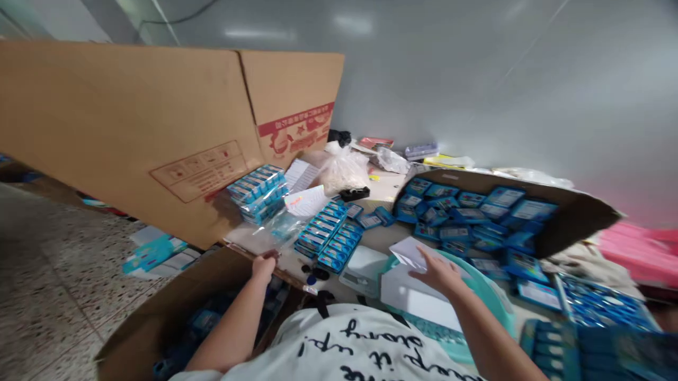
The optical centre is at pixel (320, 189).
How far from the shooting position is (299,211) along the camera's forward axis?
2.300ft

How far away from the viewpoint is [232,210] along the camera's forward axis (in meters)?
0.686

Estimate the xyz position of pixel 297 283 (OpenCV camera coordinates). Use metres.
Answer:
(-0.077, 0.415, 0.552)

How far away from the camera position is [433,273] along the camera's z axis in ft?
1.292

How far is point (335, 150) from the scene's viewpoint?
2.593ft

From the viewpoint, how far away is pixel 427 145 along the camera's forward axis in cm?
100.3

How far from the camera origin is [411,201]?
738 millimetres

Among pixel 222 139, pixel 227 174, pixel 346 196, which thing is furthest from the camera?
pixel 346 196

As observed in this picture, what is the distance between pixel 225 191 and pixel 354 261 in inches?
22.35

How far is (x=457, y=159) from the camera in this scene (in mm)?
960

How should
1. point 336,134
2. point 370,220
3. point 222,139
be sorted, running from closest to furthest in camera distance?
point 222,139 → point 370,220 → point 336,134

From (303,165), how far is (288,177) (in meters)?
0.113

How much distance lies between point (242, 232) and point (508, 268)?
99.5cm

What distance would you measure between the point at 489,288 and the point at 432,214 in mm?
316

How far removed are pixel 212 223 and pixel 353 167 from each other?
2.306 feet

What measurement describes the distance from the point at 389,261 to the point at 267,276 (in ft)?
1.206

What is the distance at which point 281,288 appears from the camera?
1015mm

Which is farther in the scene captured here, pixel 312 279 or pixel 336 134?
pixel 336 134

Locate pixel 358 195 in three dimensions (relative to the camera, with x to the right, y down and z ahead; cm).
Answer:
(20.0, 3.6, 86.3)

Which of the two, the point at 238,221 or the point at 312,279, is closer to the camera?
the point at 312,279

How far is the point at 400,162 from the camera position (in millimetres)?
1014

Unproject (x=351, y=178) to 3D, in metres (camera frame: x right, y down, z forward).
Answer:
(0.161, -0.080, 0.859)

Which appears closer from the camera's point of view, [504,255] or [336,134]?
[504,255]
